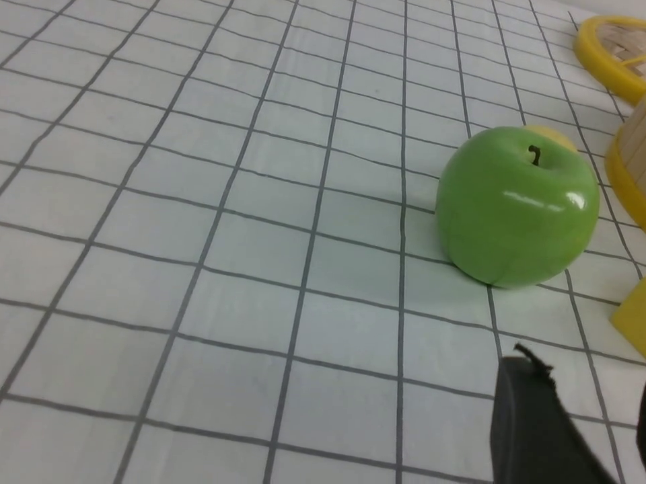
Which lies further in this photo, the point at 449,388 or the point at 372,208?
the point at 372,208

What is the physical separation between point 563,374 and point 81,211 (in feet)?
0.800

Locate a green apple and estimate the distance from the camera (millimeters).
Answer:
(519, 205), 280 millimeters

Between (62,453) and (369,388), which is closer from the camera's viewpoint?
(62,453)

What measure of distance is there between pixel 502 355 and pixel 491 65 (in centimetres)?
33.1

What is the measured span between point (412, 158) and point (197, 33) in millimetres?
185

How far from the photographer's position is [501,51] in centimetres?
56.3

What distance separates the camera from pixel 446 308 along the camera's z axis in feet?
0.996

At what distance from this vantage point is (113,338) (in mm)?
249

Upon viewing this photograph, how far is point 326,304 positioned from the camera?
0.287 meters

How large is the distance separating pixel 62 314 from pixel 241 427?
8.7cm

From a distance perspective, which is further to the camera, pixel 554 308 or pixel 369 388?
pixel 554 308

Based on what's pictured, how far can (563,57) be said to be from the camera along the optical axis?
589 mm

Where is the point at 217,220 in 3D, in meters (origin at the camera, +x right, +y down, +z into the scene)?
(-0.053, -0.011, 0.311)

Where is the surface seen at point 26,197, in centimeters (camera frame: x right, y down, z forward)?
(-13.8, -2.1, 29.5)

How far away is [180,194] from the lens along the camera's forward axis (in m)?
0.319

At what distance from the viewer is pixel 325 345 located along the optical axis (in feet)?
0.884

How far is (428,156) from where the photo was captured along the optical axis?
40.1cm
